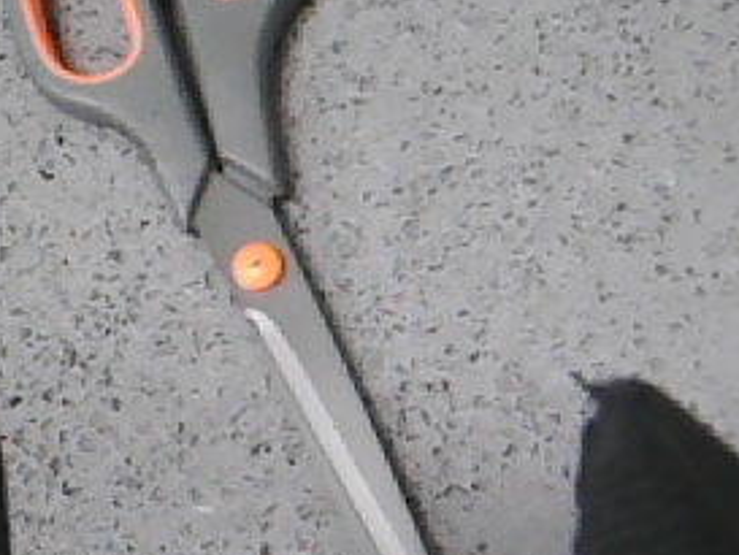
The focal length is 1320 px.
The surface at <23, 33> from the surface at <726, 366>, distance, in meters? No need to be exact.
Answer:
0.16 m.
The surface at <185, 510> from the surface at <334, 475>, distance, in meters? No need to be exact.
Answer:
0.03 m.
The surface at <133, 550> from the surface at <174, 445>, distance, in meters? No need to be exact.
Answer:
0.02 m.
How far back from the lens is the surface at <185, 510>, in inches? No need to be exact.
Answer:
10 in.
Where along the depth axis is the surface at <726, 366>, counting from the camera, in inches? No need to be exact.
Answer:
10 in.
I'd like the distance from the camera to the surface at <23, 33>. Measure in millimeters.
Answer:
289 mm.
